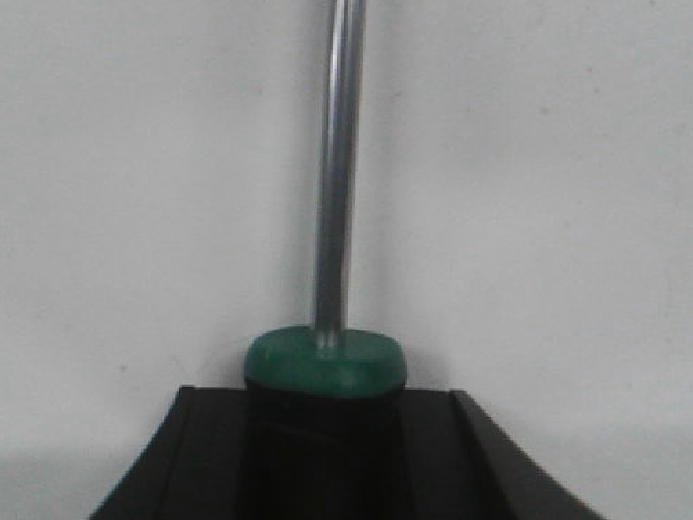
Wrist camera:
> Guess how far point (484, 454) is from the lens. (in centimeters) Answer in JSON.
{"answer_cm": 9.3}
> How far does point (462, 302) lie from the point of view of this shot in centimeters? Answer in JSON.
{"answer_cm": 13.0}
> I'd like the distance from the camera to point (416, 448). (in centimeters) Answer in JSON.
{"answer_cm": 9.8}
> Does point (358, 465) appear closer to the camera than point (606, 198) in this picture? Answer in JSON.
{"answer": true}
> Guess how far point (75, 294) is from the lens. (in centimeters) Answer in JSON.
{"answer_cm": 12.7}
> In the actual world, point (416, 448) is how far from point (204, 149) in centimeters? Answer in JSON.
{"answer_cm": 6.4}
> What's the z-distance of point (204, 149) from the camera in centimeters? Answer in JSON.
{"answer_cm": 12.4}
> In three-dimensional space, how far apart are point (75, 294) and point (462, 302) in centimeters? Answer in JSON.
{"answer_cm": 7.2}
